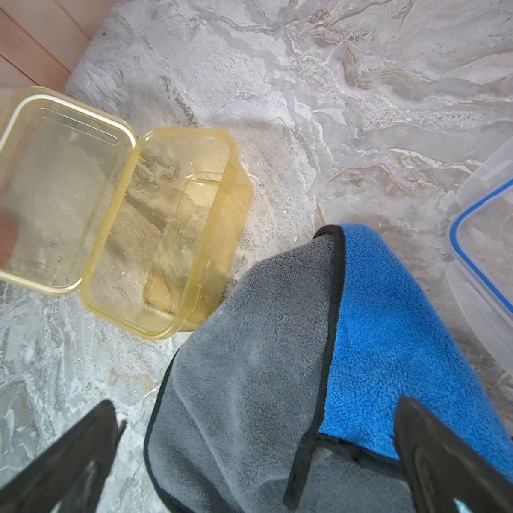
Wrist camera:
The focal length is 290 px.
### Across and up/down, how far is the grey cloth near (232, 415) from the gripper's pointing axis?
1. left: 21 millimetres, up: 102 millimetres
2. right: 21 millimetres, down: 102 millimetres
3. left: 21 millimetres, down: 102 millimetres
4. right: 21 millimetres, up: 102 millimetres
3. left: 21 millimetres, down: 102 millimetres

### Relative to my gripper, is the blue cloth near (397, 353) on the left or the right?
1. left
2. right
2. right

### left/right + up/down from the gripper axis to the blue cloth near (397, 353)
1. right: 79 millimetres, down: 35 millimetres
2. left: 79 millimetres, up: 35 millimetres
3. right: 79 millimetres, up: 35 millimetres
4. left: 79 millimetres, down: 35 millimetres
1. right: 79 millimetres, down: 35 millimetres

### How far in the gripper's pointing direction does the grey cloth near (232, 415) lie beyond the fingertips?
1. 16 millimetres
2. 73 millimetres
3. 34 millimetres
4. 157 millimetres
2. 73 millimetres

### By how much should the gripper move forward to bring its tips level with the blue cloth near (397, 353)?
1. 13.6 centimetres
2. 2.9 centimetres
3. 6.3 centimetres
3. 6.3 centimetres

